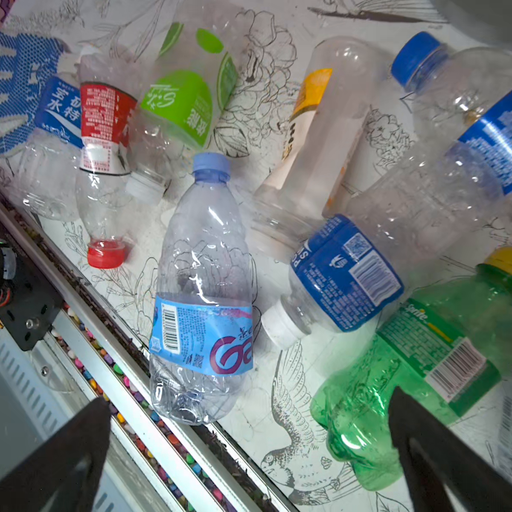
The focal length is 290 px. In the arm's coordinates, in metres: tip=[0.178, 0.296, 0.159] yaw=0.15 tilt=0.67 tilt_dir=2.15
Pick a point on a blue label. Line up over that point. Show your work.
Blue label: pixel (340, 267)
Spot straight below the gripper: (308, 343)
Gap right in the picture ≈ 0.028 m
Gap up in the picture ≈ 0.052 m
Picture right, in the arm's axes = (cos(yaw), sin(yaw)) = (cos(0.15), sin(0.15)) = (0.989, 0.149)
Picture up, in the arm's axes = (-sin(yaw), cos(yaw)) = (-0.149, 0.989)
Move = gap right * picture right + gap up * picture up = 0.028 * (0.989, 0.149) + 0.052 * (-0.149, 0.989) = (0.020, 0.056) m
Target = tip + move = (0.178, 0.296) + (0.020, 0.056) = (0.198, 0.352) m
Length of the move = sqrt(0.020^2 + 0.056^2) = 0.059 m
Lined up before moving (within 0.02 m)? 0.059 >= 0.02, so no
